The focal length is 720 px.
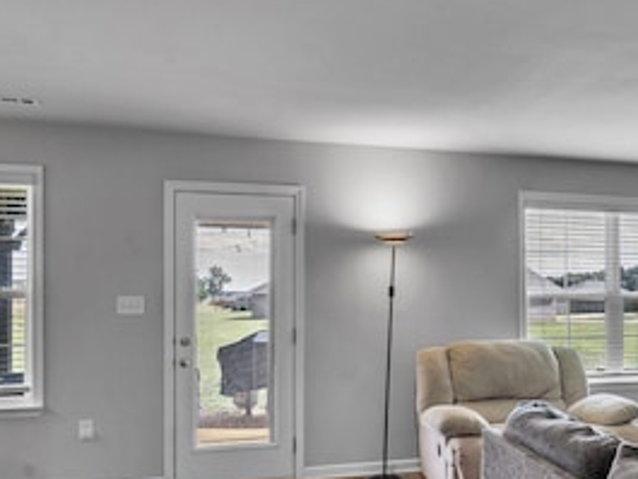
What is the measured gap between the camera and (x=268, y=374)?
507 centimetres

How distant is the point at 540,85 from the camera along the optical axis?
3.68 m

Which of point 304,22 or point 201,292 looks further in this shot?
point 201,292

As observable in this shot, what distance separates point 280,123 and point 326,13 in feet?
6.05

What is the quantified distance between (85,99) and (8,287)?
1.39 m

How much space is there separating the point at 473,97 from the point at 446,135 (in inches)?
37.7

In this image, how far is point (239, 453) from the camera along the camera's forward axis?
4.99 metres

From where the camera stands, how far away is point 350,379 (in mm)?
5142

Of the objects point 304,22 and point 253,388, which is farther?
point 253,388

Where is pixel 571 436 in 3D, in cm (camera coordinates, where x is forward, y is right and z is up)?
(216, 80, -62)

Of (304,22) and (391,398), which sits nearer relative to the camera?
(304,22)

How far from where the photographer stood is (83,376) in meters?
4.88

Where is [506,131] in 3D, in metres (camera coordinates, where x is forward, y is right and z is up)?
(4.68, 1.25, 0.71)

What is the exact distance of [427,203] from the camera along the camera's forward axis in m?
5.36

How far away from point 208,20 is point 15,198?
2.50 metres

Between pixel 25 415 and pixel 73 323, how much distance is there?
63 centimetres

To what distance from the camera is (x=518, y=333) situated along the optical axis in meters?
5.38

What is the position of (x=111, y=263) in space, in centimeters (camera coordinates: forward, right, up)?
(496, -130, -17)

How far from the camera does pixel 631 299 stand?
18.7ft

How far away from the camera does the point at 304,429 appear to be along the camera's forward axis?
16.6 feet

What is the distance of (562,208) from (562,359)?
49.9 inches
